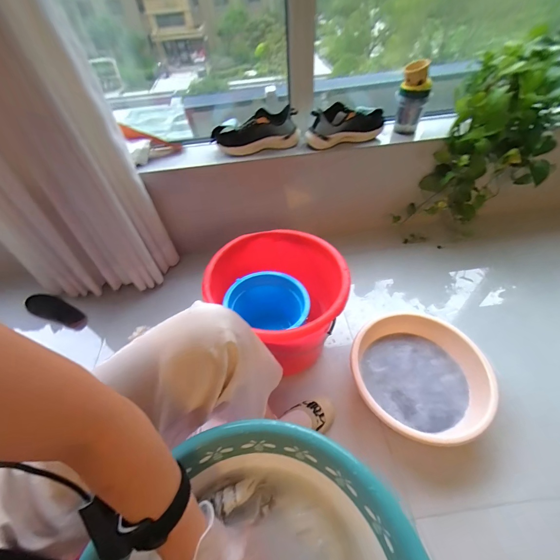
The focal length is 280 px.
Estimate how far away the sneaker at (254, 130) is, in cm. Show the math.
Opposite edges: (212, 139), (296, 125)
Actual size parallel to the image plane ≈ 28.0 cm
Size in pixels = √((296 − 212)² + (139 − 125)²) = 85 px
Depth = focal length × actual size ÷ size in pixels = 280 × 28.0 ÷ 85 = 92.2 cm
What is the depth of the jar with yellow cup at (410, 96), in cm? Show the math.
Opposite edges: (424, 58), (400, 134)
Actual size parallel to the image plane ≈ 26.1 cm
Size in pixels = √((424 − 400)² + (134 − 58)²) = 80 px
Depth = focal length × actual size ÷ size in pixels = 280 × 26.1 ÷ 80 = 91.3 cm
